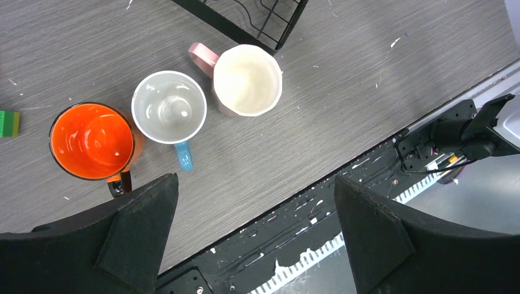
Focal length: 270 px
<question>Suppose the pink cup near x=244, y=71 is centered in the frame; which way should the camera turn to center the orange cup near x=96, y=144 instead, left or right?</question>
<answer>left</answer>
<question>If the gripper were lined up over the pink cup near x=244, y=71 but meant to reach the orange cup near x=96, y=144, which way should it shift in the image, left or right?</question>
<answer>left</answer>
